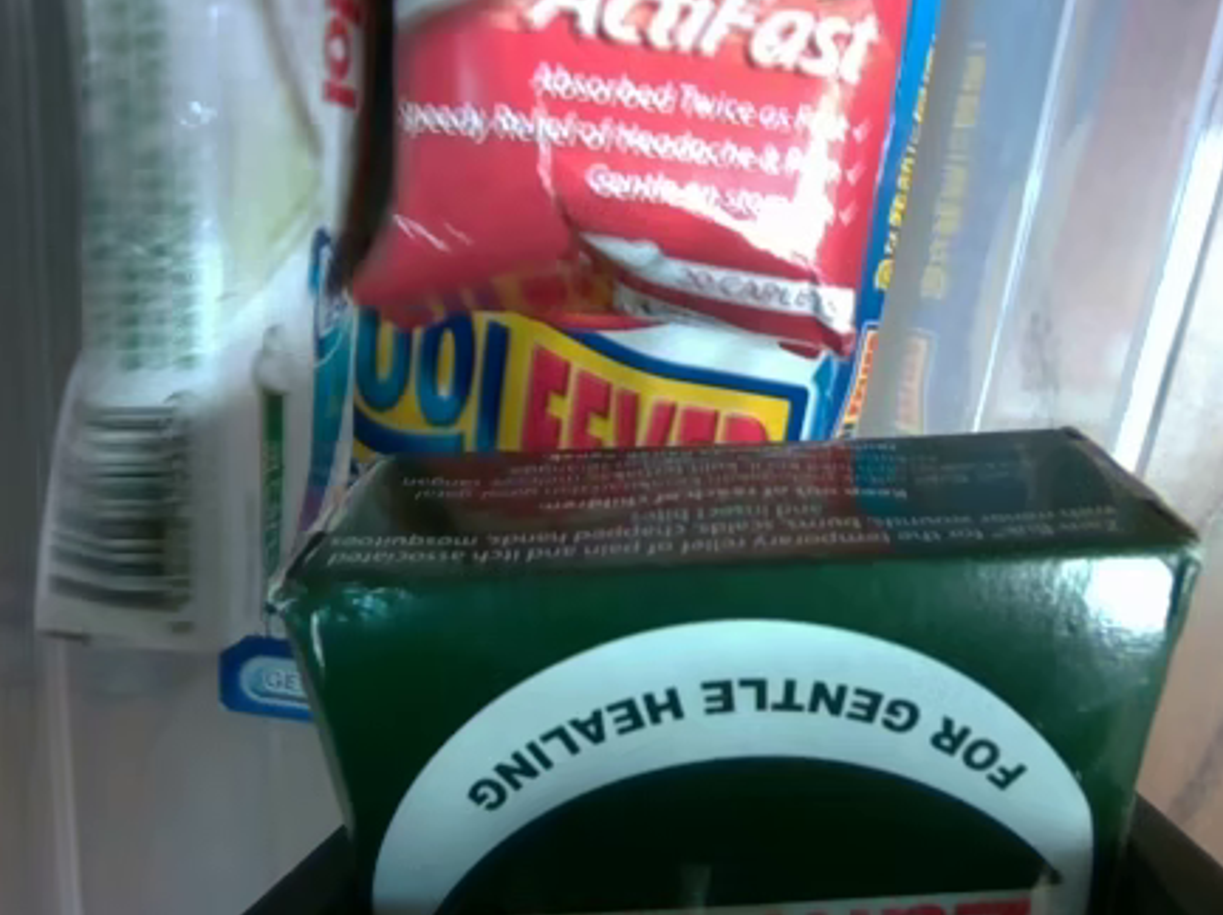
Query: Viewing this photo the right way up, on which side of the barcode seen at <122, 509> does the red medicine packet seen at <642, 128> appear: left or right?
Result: Right.
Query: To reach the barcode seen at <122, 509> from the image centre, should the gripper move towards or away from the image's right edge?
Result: Away from.
